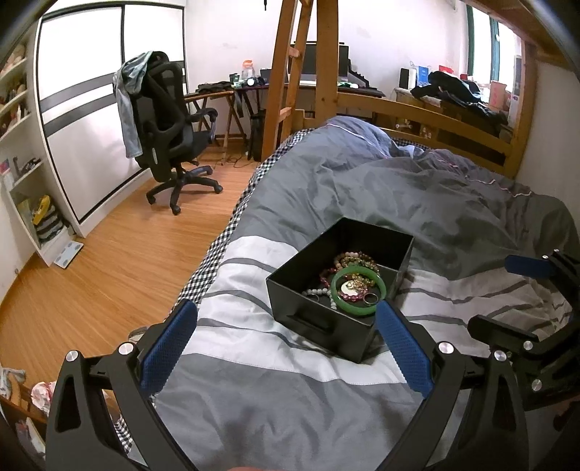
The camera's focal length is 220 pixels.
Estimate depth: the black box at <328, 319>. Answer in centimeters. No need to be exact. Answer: about 19 centimetres
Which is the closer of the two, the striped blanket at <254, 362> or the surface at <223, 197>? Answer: the striped blanket at <254, 362>
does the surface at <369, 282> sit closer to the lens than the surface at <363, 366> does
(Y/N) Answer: N
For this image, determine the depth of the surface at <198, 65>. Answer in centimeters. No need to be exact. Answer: about 180 centimetres
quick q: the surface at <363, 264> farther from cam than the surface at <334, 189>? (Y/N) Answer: N
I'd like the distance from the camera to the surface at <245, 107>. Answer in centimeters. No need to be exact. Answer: about 185 centimetres
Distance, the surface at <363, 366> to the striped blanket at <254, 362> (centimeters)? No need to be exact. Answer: about 10 centimetres
